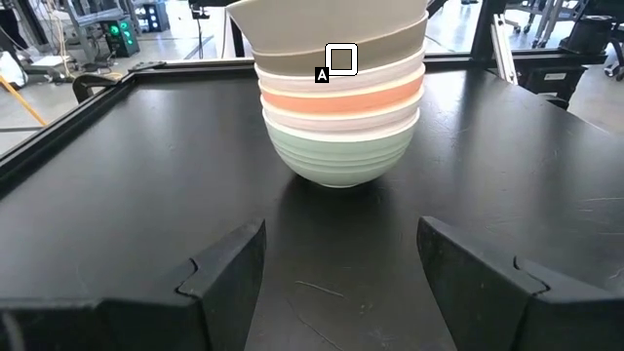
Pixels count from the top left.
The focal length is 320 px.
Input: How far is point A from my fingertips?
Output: About 0.14 m
